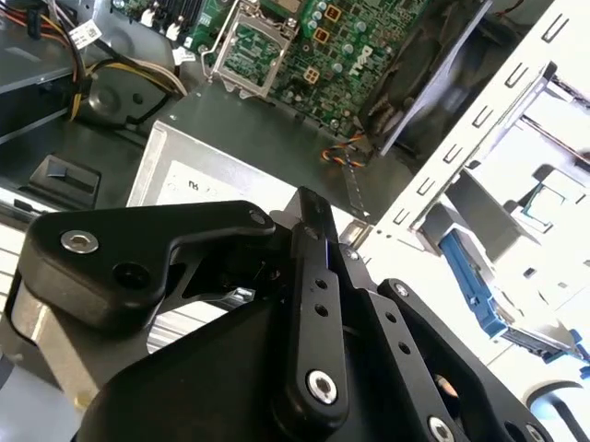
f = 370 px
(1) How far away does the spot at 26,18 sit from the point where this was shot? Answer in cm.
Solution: 28.2 cm.
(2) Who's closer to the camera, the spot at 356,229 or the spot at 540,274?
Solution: The spot at 356,229.
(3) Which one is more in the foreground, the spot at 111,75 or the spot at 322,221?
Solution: The spot at 322,221.
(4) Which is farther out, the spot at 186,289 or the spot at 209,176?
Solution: The spot at 209,176.
